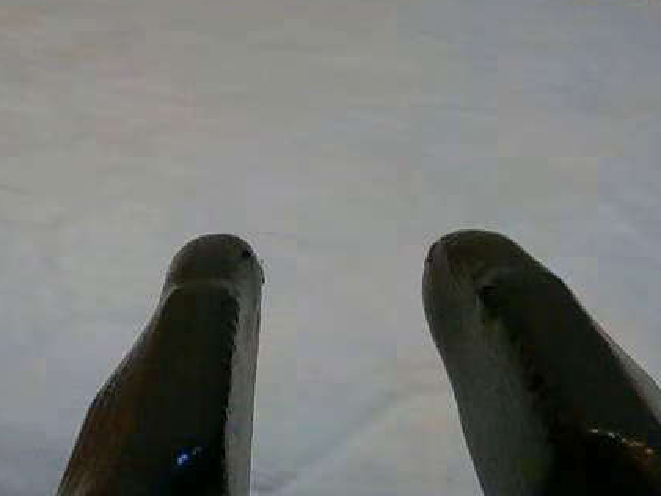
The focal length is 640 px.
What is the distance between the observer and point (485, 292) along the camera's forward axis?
0.082m

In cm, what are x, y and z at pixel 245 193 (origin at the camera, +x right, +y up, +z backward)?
(-5.6, 3.6, -41.9)

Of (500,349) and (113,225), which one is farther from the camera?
(113,225)

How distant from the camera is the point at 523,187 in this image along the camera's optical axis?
0.426 metres

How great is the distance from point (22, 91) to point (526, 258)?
54.6 centimetres

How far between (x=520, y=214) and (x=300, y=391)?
0.621 feet

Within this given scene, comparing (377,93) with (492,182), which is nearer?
(492,182)

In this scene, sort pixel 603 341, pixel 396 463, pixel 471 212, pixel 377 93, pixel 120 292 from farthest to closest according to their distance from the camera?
pixel 377 93, pixel 471 212, pixel 120 292, pixel 396 463, pixel 603 341

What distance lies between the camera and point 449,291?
9.4 centimetres

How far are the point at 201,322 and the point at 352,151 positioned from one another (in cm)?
39.9

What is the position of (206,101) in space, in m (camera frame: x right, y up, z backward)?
(-0.104, 0.122, -0.524)

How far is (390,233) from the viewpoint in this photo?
38.7 cm

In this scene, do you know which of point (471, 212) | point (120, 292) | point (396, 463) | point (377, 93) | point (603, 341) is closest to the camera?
point (603, 341)

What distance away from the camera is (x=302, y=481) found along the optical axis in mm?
272

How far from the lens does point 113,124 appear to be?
490mm

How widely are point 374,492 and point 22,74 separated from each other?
1.605ft

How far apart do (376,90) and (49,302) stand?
0.323 metres

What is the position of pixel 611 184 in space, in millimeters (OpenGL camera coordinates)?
(185, 42, -430)

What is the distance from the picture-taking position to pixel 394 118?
19.75 inches

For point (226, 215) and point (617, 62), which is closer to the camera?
point (226, 215)

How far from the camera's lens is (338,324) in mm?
328

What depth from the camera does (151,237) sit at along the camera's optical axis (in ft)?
1.248

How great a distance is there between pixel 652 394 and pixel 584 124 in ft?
1.532
